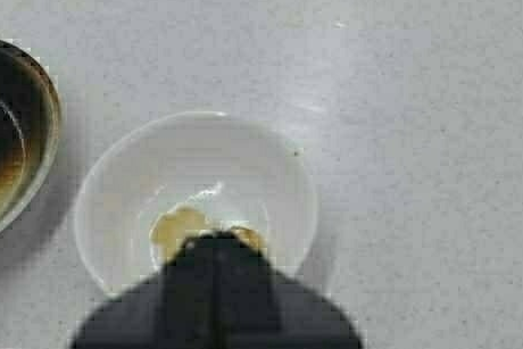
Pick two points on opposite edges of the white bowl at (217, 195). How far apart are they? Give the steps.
Actual span ≈ 14.1 cm
Opposite edges: (75, 212), (314, 185)
Apparent span = √((314 - 75)² + (212 - 185)²) = 241 px
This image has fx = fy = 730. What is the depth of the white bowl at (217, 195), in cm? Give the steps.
Depth = focal length · actual span / apparent span = 730 · 14.1 / 241 = 42.7 cm
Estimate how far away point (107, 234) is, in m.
0.439
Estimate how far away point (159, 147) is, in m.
0.459
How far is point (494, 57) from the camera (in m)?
0.502
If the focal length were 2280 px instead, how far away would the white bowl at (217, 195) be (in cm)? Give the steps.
Depth = focal length · actual span / apparent span = 2280 · 14.1 / 241 = 133.4 cm
